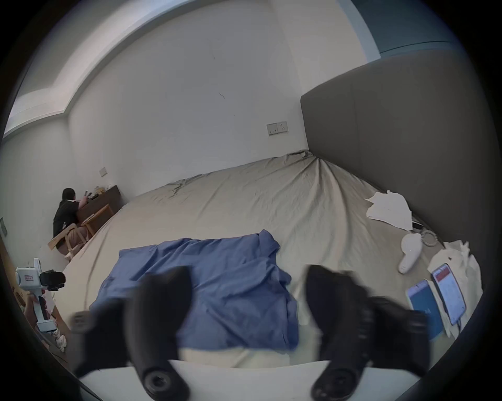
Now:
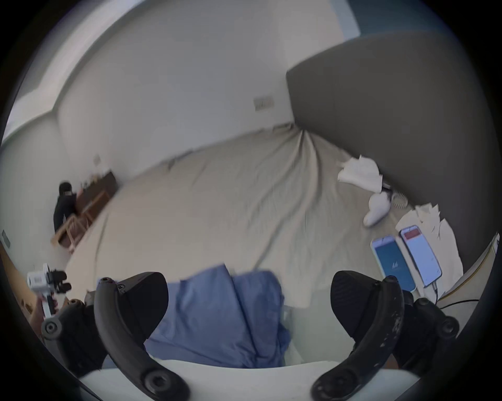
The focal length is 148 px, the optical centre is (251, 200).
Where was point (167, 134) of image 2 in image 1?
[176, 154]
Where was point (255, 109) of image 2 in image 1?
[268, 135]
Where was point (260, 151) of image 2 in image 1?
[275, 180]
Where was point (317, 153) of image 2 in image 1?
[339, 186]
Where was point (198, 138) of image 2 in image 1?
[208, 162]
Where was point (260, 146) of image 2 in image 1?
[275, 176]
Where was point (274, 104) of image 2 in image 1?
[289, 131]
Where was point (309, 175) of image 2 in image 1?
[335, 211]
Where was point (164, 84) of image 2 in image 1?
[177, 102]
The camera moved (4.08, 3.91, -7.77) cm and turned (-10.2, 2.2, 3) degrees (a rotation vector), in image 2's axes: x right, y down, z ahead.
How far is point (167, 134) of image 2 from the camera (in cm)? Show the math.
Match in image 1: (176, 154)
Lens distortion: too large to triangulate
Estimated depth ~ 121.2 cm
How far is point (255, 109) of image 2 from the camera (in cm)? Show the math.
Match in image 1: (268, 135)
Lens distortion: too large to triangulate
Estimated depth ~ 116.8 cm
